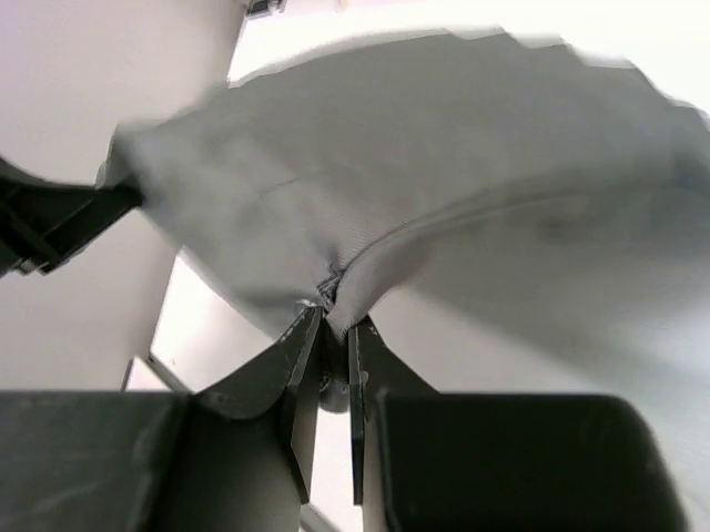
Prompt: Of the point at <303, 503> and the point at <1, 261>, which has the smaller depth?
(A) the point at <303, 503>
(B) the point at <1, 261>
Response: A

Prompt: Say the depth of the point at <114, 237>.
(A) 214.9 in
(B) 60.8 in
(C) 114.3 in
(D) 32.3 in
Response: D

Prompt: I'd like to know the distance between the point at <303, 503> and the point at <114, 237>.
(A) 17.8 in
(B) 34.2 in
Response: B

Prompt: Not the pixel distance, the real one: how far is the point at <141, 41> from the point at <1, 261>?
(A) 14.6 in
(B) 24.1 in
Response: B

Prompt: Let me know the depth of the point at <548, 303>.
(A) 13.6 in
(B) 6.5 in
Response: A

Prompt: how far is the point at <548, 303> from the point at <544, 16> in real life
(A) 11.3 in
(B) 21.2 in
(C) 6.0 in
Response: A

Prompt: What depth would a depth sensor at the camera report for the point at <141, 41>?
(A) 106.3 in
(B) 57.4 in
(C) 31.0 in
(D) 16.7 in
Response: C

